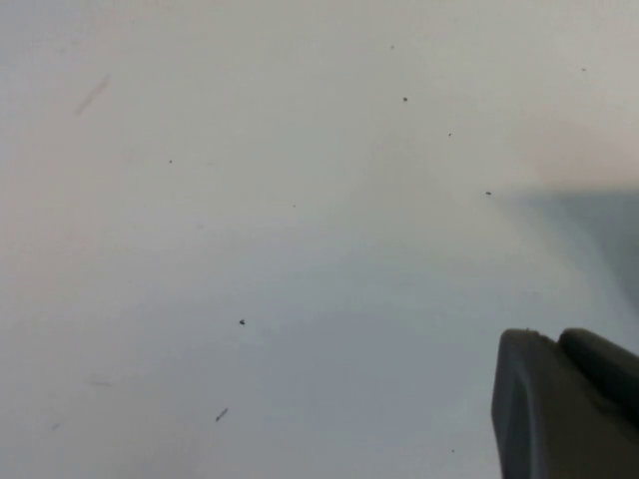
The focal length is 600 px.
Query: Determine whether pixel [433, 68] is positioned at a distance of less than 800 mm from the camera. Yes or no?
Result: yes
Query: Quick one: depth of pixel [473, 395]? A rough figure will do. Answer in a sentence.
Result: The estimated depth of pixel [473, 395] from the camera is 255 mm.
Query: Which has the lower depth value, pixel [396, 307] or pixel [622, 85]? Answer in a sentence.
Result: Between pixel [622, 85] and pixel [396, 307], the nearer to the camera turns out to be pixel [396, 307].
Query: From the camera's point of view, which is nearer: pixel [300, 199] or pixel [581, 263]? Answer in a sentence.
Result: Looking at pixel [300, 199] and pixel [581, 263], the camera sits closer to pixel [581, 263].
